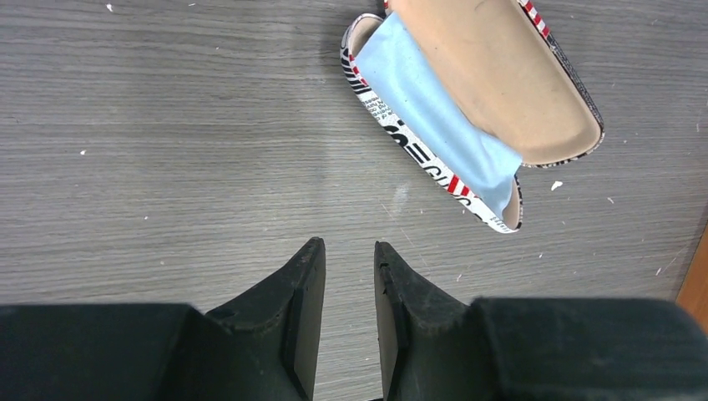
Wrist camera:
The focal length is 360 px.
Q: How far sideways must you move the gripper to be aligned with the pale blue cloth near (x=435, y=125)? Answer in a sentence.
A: The lateral shift required before the jaws line up with the pale blue cloth near (x=435, y=125) is 5.1 cm to the right.
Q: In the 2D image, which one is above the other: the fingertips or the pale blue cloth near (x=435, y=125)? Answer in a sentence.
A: The pale blue cloth near (x=435, y=125) appears above the fingertips in the 2D image.
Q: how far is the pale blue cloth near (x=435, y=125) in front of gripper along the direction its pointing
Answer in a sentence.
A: The forward offset of the pale blue cloth near (x=435, y=125) from the gripper's fingertips along the tool axis is 8.9 cm.
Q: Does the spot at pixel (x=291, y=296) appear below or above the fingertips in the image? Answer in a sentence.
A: The spot at pixel (x=291, y=296) appears below the fingertips in the image.
